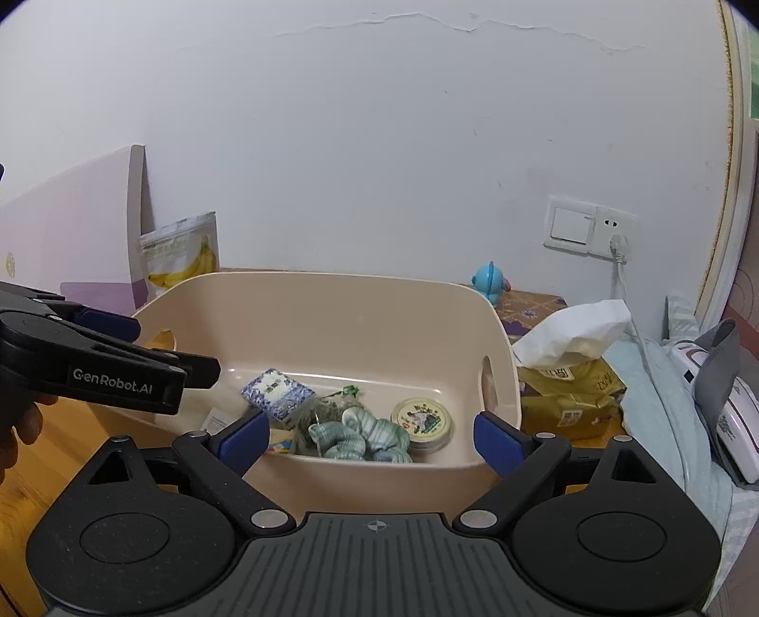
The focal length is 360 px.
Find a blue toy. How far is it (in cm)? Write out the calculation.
Location: (489, 283)
Edge pixels: (477, 270), (503, 293)
Size in the image = √((503 - 477)² + (293 - 270)²) = 35 px
Real size ≈ 5.2 cm
Depth = focal length · real size / size in the image = 360 · 5.2 / 35 = 53.5 cm
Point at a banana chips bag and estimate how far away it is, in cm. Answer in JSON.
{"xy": [183, 254], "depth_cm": 42.9}
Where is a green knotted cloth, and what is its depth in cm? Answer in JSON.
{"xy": [361, 434], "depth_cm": 21.8}
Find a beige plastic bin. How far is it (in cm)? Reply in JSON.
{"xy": [332, 313], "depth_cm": 33.8}
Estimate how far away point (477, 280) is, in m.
0.509
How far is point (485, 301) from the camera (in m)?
0.280
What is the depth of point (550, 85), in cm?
40.2
